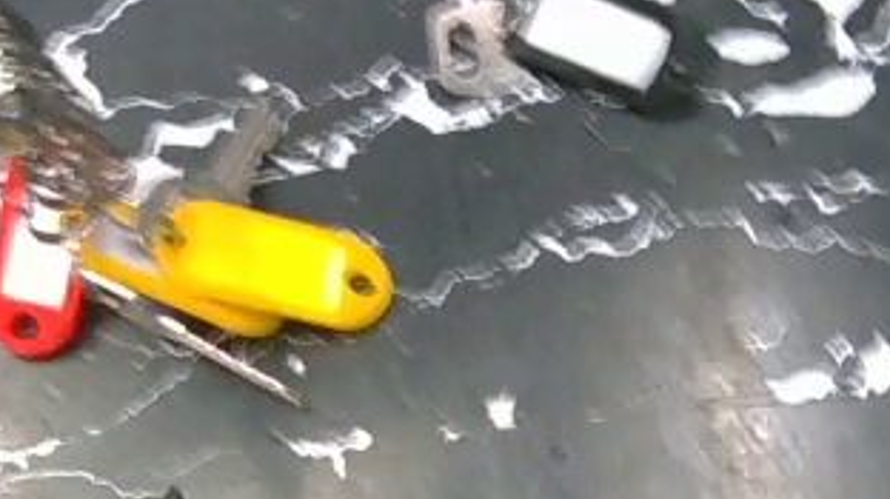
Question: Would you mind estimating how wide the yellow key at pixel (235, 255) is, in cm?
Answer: Best guess: 1.9 cm.

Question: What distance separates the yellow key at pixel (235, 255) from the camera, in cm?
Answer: Close to 21.9 cm.

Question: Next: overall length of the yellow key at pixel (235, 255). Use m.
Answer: 0.048 m.

